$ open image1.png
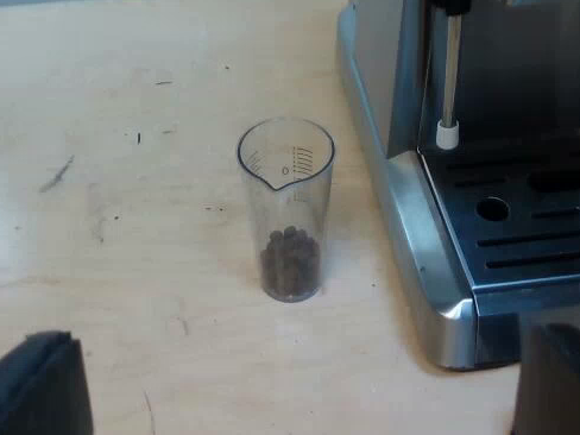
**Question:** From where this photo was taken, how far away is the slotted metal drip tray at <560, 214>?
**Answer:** 41.7 cm

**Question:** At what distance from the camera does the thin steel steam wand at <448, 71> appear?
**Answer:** 39.2 cm

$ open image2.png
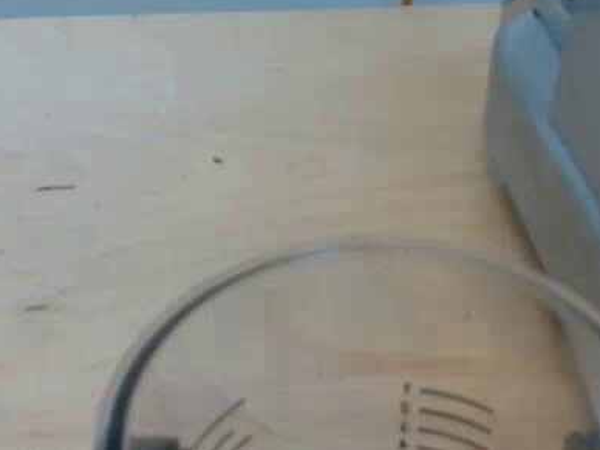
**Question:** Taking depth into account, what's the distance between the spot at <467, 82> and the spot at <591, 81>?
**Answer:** 15.3 cm

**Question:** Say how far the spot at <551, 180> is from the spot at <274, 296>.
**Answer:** 15.7 cm

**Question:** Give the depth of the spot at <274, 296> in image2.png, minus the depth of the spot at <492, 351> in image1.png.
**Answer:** -28.6 cm

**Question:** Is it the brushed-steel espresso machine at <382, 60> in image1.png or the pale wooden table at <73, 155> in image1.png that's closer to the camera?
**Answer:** the brushed-steel espresso machine

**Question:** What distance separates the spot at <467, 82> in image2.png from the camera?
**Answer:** 37.6 cm

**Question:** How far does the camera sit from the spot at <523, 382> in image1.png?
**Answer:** 11.9 cm

